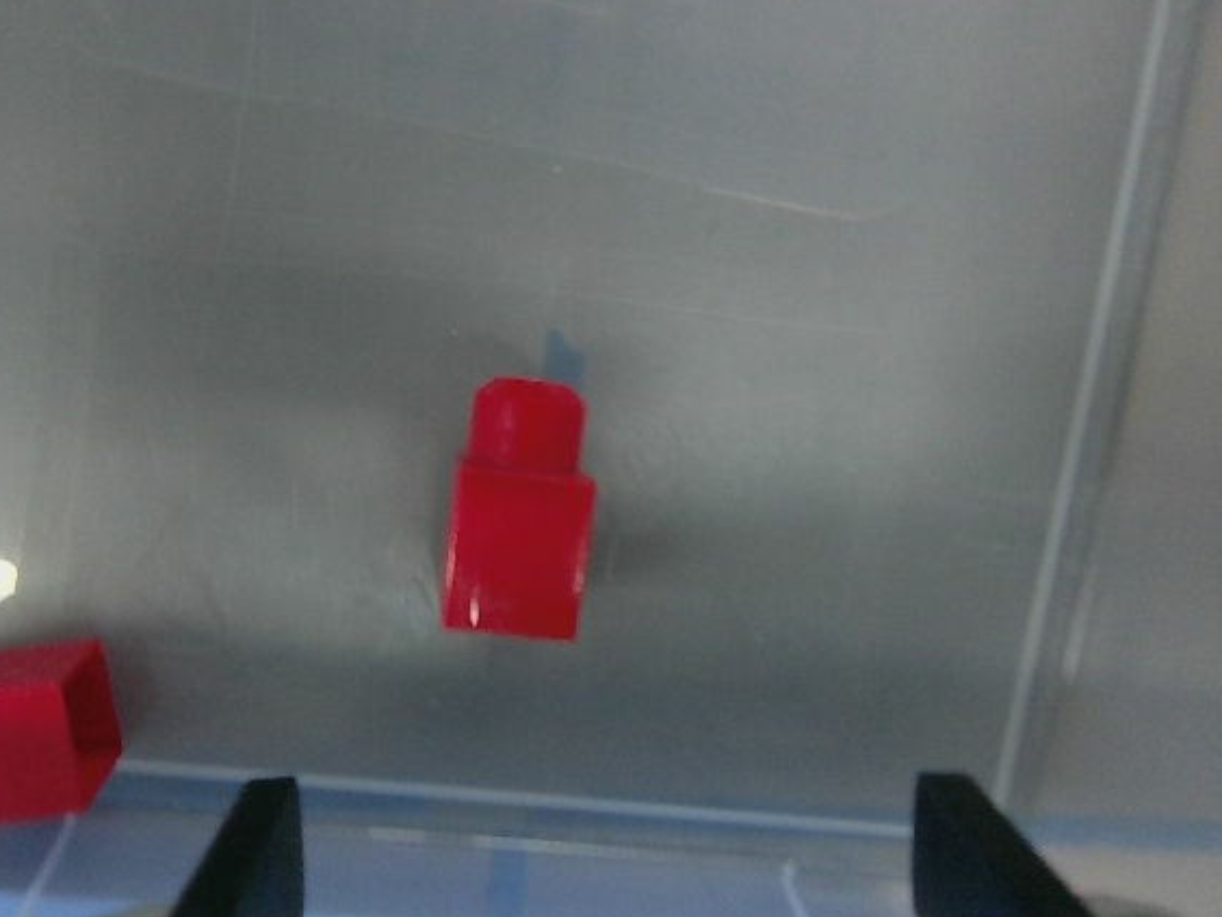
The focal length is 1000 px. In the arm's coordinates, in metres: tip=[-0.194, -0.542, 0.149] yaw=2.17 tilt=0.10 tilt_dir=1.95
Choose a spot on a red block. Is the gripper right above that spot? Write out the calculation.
Red block: at (521, 501)
Where the gripper would land: (535, 580)
Gap right in the picture: about -0.008 m
Gap up in the picture: about 0.033 m
Picture right, in the arm's axes = (cos(yaw), sin(yaw)) = (cos(2.17), sin(2.17)) = (-0.564, 0.826)
Picture up, in the arm's axes = (-sin(yaw), cos(yaw)) = (-0.826, -0.564)
Move = gap right * picture right + gap up * picture up = -0.008 * (-0.564, 0.826) + 0.033 * (-0.826, -0.564) = (-0.023, -0.025) m
Target = tip + move = (-0.194, -0.542) + (-0.023, -0.025) = (-0.217, -0.567) m
Length of the move = sqrt((-0.023)^2 + (-0.025)^2) = 0.034 m
Lined up (within 0.02 m)? 0.034 >= 0.02, so no
